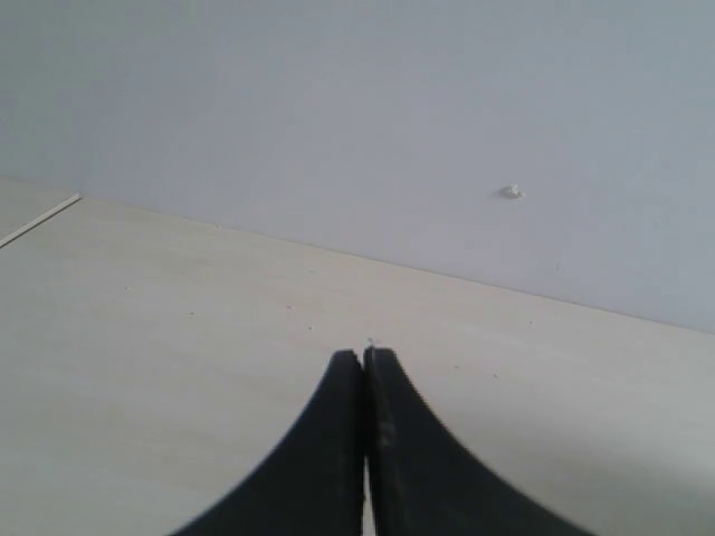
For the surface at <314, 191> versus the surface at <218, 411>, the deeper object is the surface at <314, 191>.
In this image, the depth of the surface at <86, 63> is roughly 61.7 cm.
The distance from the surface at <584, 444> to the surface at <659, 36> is 40.1 cm.
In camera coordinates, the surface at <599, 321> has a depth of 67.0 cm.
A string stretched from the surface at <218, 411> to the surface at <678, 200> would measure 54.0 cm.
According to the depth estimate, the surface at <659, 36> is 55.3 cm from the camera.
